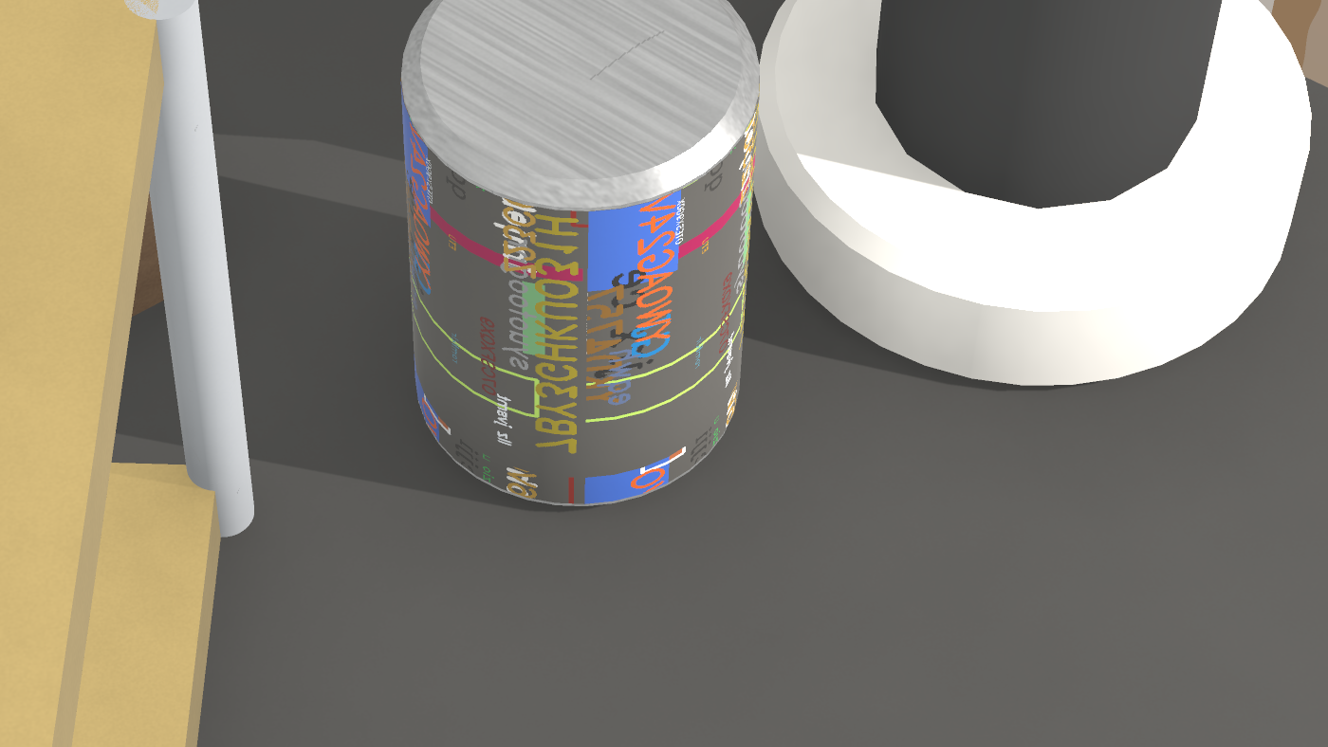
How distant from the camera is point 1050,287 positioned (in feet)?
2.63

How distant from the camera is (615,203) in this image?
720mm

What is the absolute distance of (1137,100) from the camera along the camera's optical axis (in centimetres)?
79.4

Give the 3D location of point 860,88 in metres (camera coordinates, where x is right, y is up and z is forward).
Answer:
(0.046, 0.066, 0.837)

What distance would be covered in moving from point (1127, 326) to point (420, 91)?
0.586 feet

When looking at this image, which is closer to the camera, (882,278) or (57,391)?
(57,391)

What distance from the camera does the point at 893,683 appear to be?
778mm

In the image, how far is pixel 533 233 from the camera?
727mm

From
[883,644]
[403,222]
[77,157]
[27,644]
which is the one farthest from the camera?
[403,222]

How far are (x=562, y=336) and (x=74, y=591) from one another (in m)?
0.19

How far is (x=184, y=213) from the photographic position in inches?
27.95

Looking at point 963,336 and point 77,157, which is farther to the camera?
point 963,336

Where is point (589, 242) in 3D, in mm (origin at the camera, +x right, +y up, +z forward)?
(-15, 27, 727)

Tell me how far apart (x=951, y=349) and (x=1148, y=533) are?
61 mm

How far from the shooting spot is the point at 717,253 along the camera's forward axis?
2.468ft

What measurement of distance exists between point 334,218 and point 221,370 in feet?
0.36

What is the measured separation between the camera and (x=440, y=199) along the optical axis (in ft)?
2.42
